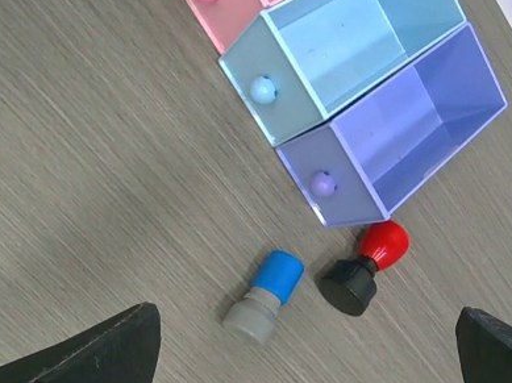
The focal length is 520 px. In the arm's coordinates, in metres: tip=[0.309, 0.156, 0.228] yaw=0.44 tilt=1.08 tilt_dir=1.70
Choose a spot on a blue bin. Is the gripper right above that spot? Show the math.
Blue bin: at (332, 41)
Where the gripper would land: (146, 319)
Error right in the picture ≈ 0.133 m
Error up in the picture ≈ 0.225 m
Picture right, in the arm's axes = (cos(yaw), sin(yaw)) = (cos(0.44), sin(0.44)) = (0.905, 0.426)
Picture up, in the arm's axes = (-sin(yaw), cos(yaw)) = (-0.426, 0.905)
Move = error right · picture right + error up · picture up = 0.133 · (0.905, 0.426) + 0.225 · (-0.426, 0.905) = (0.025, 0.260) m
Target = tip + move = (0.309, 0.156) + (0.025, 0.260) = (0.334, 0.416) m
Distance to move = √(0.025² + 0.260²) = 0.261 m
Lined up (within 0.02 m)? 0.261 ≥ 0.02, so no
